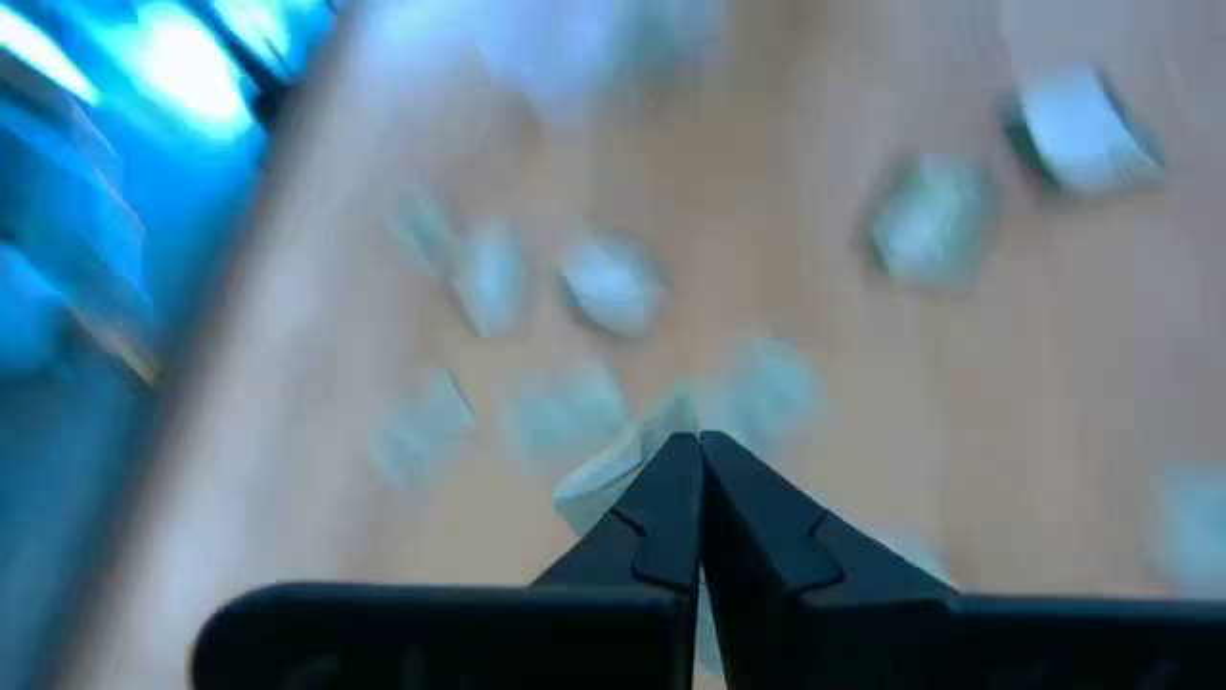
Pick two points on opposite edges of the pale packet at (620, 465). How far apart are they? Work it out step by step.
Actual size ≈ 7.7 cm
Opposite edges: (562, 516), (697, 400)
Size in pixels = √((697 − 562)² + (516 − 400)²) = 178 px
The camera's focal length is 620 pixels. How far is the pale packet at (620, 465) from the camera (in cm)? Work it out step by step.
Distance from the camera = focal length × actual size ÷ size in pixels = 620 × 7.7 ÷ 178 = 26.8 cm
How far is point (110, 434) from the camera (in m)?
0.428
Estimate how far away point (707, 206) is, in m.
0.311
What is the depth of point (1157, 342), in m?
0.209
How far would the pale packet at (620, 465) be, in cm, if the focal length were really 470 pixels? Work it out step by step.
Distance from the camera = focal length × actual size ÷ size in pixels = 470 × 7.7 ÷ 178 = 20.3 cm
